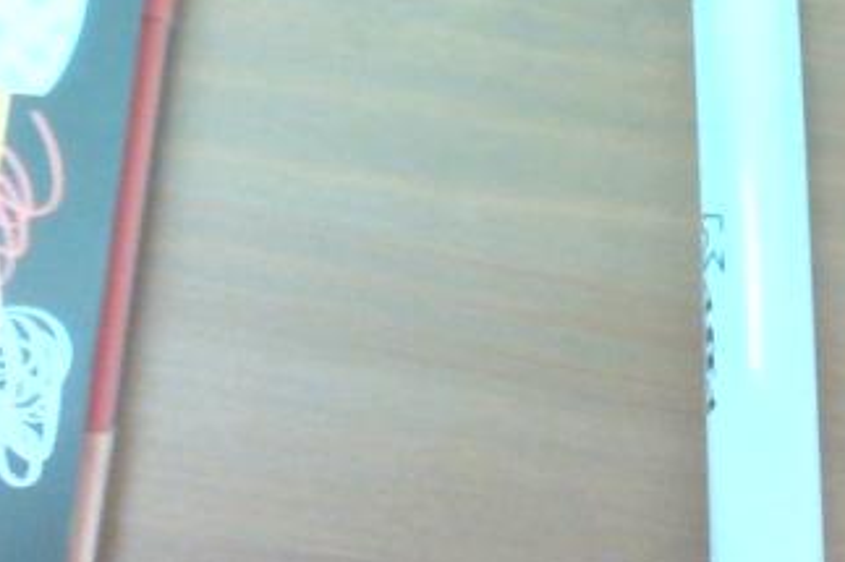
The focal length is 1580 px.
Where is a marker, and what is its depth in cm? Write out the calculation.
Position in the image: (746, 22)
Edge pixels: (702, 225), (806, 221)
Span in pixels = sqrt((806 - 702)^2 + (225 - 221)^2) = 104 px
True span ≈ 1.4 cm
Depth = focal length * true span / span in pixels = 1580 * 1.4 / 104 = 21.3 cm
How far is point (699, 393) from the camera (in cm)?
22.0
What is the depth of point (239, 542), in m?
0.215
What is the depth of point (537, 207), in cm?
22.2
